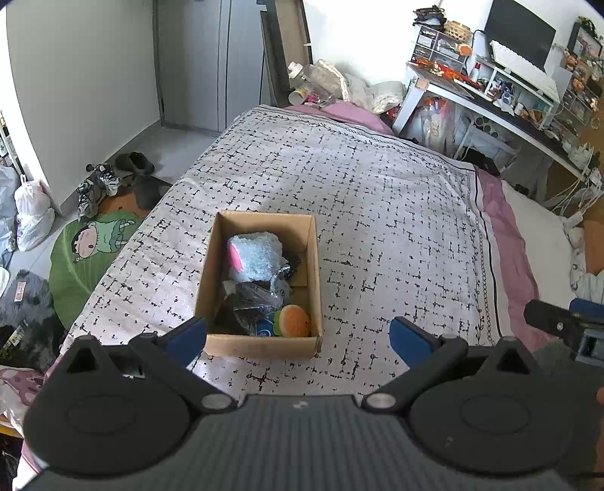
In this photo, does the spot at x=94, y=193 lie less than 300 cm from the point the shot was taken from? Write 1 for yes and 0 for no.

1

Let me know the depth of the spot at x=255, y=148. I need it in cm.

Around 69.4 cm

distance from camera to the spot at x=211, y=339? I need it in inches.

Around 12.1 in

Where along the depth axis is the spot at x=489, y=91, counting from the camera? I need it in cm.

Around 78.6 cm

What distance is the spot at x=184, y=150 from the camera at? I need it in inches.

Around 57.0 in

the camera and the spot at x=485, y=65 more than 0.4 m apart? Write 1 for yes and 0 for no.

1

